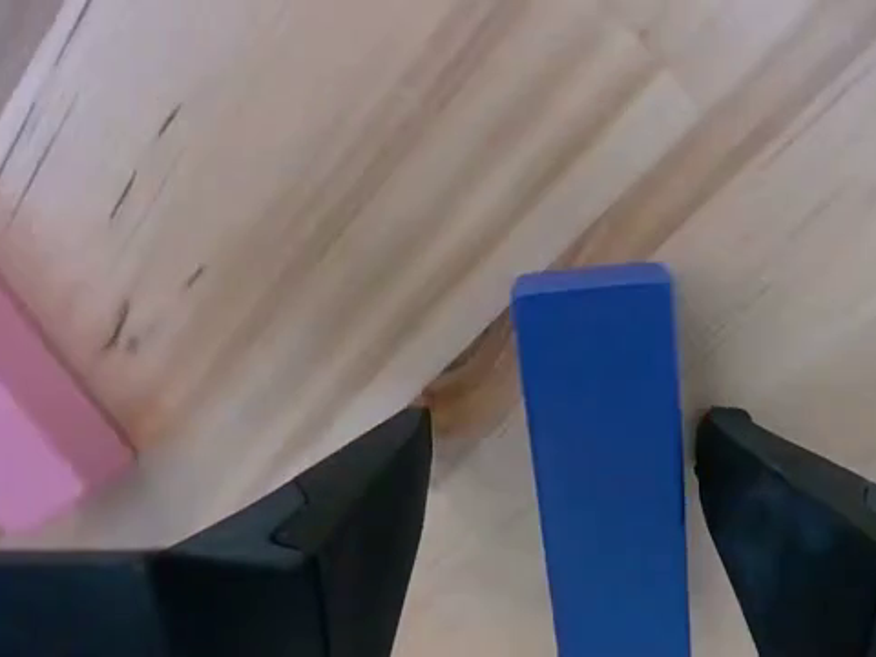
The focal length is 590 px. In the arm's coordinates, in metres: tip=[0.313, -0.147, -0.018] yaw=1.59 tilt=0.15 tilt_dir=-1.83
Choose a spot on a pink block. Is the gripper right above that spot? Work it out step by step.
Pink block: pixel (24, 440)
Where the gripper would land: (567, 436)
Error right in the picture ≈ -0.096 m
Error up in the picture ≈ 0.002 m
Picture right, in the arm's axes = (cos(yaw), sin(yaw)) = (cos(1.59), sin(1.59)) = (-0.019, 1.000)
Picture up, in the arm's axes = (-sin(yaw), cos(yaw)) = (-1.000, -0.019)
Move = error right * picture right + error up * picture up = -0.096 * (-0.019, 1.000) + 0.002 * (-1.000, -0.019) = (0.000, -0.096) m
Target = tip + move = (0.313, -0.147) + (0.000, -0.096) = (0.313, -0.243) m
Distance to move = sqrt(0.000^2 + (-0.096)^2) = 0.096 m
Lined up (within 0.02 m)? 0.096 >= 0.02, so no
